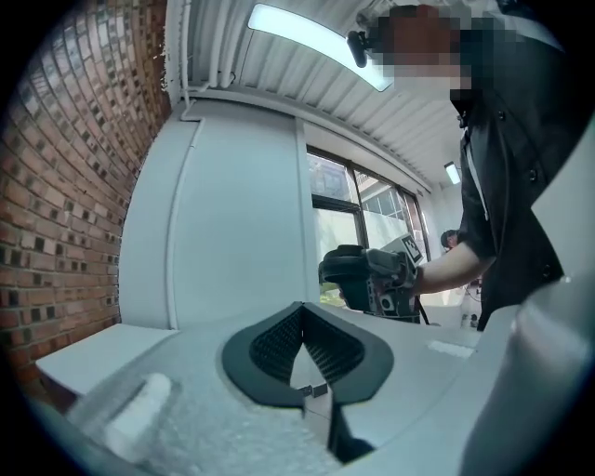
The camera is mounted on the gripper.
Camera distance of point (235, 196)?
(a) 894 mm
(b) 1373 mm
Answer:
(a) 894 mm
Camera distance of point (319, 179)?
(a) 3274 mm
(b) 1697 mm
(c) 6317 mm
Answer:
(b) 1697 mm
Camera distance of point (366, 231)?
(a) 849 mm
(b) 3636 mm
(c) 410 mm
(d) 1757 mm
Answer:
(d) 1757 mm
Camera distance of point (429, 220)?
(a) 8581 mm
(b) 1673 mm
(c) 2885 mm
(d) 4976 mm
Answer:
(c) 2885 mm
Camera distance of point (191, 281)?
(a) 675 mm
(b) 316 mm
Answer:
(a) 675 mm
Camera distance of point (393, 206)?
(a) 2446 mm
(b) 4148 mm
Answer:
(a) 2446 mm
